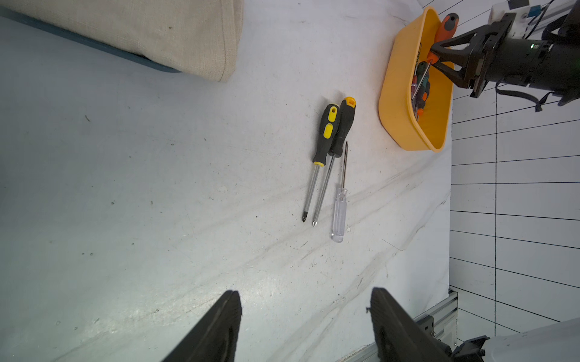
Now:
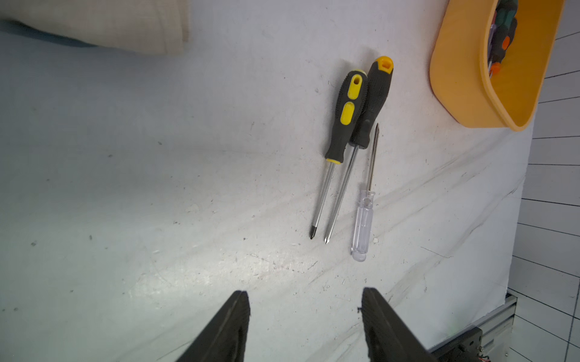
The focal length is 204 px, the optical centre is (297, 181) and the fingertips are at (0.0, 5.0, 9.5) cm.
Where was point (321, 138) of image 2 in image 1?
[310, 148]
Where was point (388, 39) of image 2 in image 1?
[351, 86]
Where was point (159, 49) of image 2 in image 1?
[218, 78]
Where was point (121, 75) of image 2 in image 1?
[186, 92]
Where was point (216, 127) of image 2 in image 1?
[241, 133]
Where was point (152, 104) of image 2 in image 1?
[202, 113]
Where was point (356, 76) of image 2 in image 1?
[333, 107]
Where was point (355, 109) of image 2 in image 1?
[333, 128]
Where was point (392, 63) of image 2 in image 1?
[355, 101]
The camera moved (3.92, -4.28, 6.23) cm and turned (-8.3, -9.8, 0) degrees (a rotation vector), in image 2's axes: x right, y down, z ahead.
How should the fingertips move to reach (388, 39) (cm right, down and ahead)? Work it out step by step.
In image 1: (351, 86)
Lens distortion: small
Without the rotation = (351, 86) rotated by (8.3, 9.8, 0) degrees = (397, 39)
Parallax in x = 397 - 388 = 9 px, too small to triangulate
Depth by eye ≈ 22.5 cm
Right of the camera ≈ 10.0 cm
Down from the camera ≈ -14.7 cm
Offset = (right, down, depth) - fingertips = (10.0, -14.7, 22.5) - (0.0, 5.0, 9.5) = (10.0, -19.7, 13.0) cm
Between the fingers? no
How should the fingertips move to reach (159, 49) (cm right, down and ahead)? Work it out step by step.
In image 1: (218, 78)
Lens distortion: small
Without the rotation = (218, 78) rotated by (8.3, 9.8, 0) degrees = (251, 44)
Parallax in x = 251 - 159 = 92 px
Pixels from centre = 251 - 297 = -46 px
Depth = (focal length * move right - pixels from centre * move ahead) / parallax = (204 * 3.92 - (-46) * 6.23) / 92 = (799.68 - (-286.58)) / 92 = 1086.26 / 92 = 11.8 cm
Right of the camera ≈ -8.0 cm
Down from the camera ≈ -7.2 cm
Offset = (right, down, depth) - fingertips = (-8.0, -7.2, 11.8) - (0.0, 5.0, 9.5) = (-8.0, -12.2, 2.3) cm
Between the fingers? no
